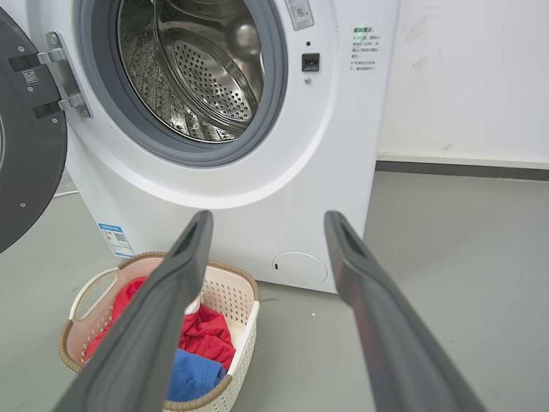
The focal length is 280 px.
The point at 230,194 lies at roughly 52.7 cm from the camera.
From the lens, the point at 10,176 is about 42.0 cm away.
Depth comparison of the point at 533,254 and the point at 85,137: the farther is the point at 533,254.
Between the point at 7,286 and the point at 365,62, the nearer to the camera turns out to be the point at 365,62.
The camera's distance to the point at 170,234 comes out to 61.5 cm.
